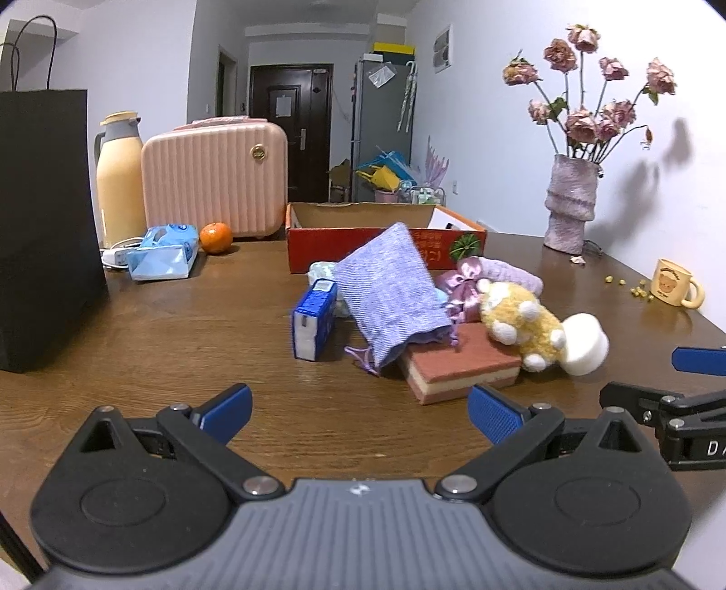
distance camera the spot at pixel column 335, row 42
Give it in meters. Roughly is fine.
3.64 meters or so.
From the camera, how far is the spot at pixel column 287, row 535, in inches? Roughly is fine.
The depth is 2 inches.
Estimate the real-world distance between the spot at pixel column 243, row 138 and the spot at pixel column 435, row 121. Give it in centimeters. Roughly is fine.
~213 centimeters
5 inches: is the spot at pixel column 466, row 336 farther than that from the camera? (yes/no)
yes
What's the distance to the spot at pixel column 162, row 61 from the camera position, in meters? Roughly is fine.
Close to 1.88 meters.
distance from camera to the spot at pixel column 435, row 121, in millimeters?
I'd say 2228 millimeters.
